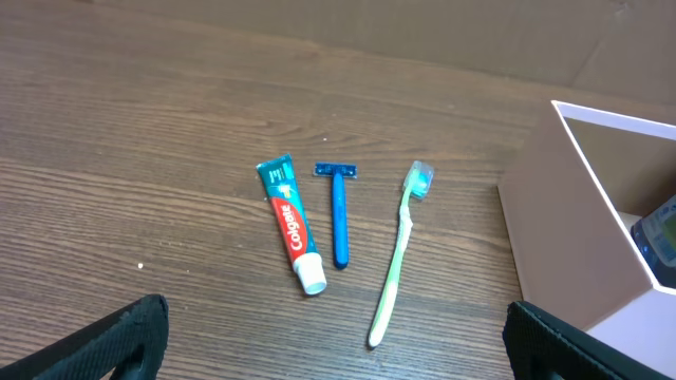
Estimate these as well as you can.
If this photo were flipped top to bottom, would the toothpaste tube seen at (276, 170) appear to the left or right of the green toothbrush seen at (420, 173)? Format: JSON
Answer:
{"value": "left"}
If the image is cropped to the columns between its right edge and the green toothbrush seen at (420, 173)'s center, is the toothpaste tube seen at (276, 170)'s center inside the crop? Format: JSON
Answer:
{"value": "no"}
